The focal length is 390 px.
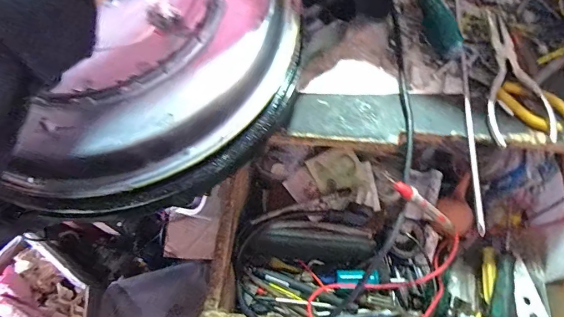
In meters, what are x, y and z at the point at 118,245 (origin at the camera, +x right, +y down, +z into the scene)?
(-0.436, 0.235, 1.048)

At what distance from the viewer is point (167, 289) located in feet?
3.326

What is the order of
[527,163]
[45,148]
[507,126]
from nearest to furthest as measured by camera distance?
[45,148]
[507,126]
[527,163]

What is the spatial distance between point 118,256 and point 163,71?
0.878 metres

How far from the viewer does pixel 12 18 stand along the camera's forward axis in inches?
8.32

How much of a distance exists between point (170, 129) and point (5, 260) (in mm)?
927

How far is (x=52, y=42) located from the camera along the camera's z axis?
240mm

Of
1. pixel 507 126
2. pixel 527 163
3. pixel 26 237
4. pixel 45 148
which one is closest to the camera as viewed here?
pixel 45 148

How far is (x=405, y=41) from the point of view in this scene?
16.29 inches

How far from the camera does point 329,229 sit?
1.496 ft

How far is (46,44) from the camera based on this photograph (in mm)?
237

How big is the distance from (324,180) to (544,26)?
0.294 metres

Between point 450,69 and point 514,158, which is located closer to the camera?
point 450,69

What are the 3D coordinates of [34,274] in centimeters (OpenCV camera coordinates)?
(-60.7, 28.5, 96.9)

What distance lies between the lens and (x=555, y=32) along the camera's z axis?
0.406 m

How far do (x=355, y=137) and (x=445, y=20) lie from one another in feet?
0.525

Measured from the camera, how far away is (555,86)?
1.275 feet

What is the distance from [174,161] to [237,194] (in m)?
0.156

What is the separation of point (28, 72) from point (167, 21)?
12.2 centimetres

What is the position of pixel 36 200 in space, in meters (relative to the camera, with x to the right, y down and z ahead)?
(-0.176, 0.030, 0.285)

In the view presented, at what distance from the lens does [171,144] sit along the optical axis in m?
0.299

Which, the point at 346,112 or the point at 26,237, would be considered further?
the point at 26,237
